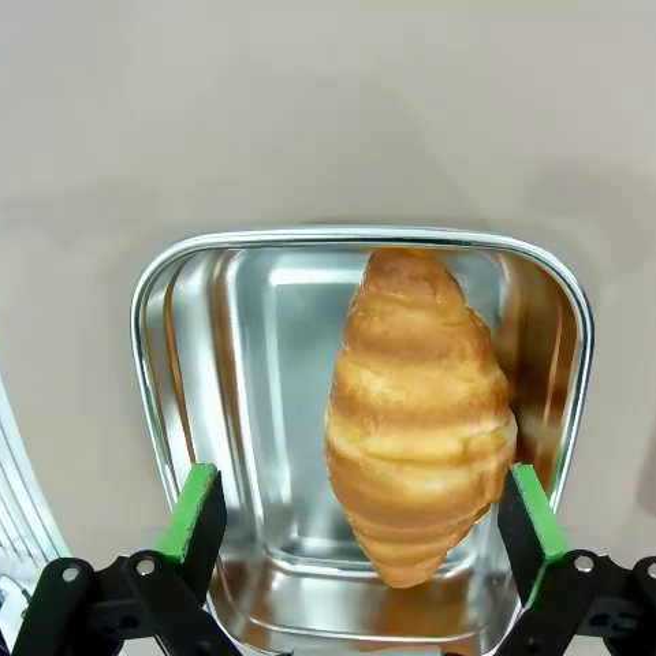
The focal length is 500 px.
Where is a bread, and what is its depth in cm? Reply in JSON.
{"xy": [416, 410], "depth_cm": 14.9}
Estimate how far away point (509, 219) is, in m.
0.165
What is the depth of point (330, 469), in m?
0.169
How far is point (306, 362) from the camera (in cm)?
19.0
